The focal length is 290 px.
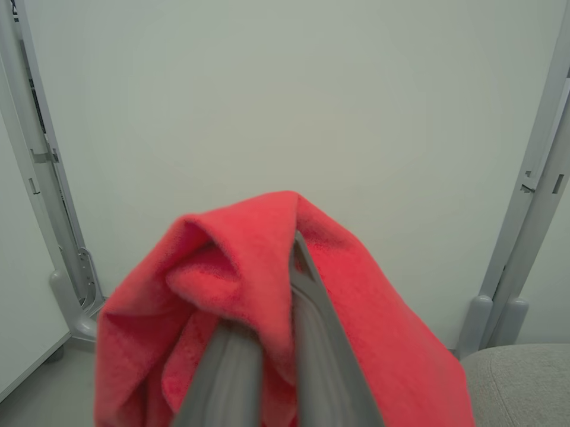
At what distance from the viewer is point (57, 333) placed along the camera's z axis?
2.141ft

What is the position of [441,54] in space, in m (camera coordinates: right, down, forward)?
(0.251, -0.256, 0.472)

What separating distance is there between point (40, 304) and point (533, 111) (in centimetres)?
103.5

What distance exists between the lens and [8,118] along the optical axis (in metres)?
0.508

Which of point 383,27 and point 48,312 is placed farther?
point 48,312

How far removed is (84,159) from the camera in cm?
65.2

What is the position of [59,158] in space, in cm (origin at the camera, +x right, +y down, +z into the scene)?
(-54.2, -13.2, 65.9)

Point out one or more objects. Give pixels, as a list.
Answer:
- red cloth (246,279)

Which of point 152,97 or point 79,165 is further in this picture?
point 79,165

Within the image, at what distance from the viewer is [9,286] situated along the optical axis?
53.4cm

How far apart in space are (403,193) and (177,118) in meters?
0.471

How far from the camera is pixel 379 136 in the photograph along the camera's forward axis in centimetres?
53.9

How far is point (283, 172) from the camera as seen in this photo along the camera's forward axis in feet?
1.943

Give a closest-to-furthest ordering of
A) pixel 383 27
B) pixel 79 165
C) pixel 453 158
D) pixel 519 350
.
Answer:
pixel 519 350
pixel 383 27
pixel 453 158
pixel 79 165

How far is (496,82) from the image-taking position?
0.478 meters

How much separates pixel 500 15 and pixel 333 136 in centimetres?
30.4

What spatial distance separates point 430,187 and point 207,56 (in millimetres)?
479

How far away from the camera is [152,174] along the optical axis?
639mm
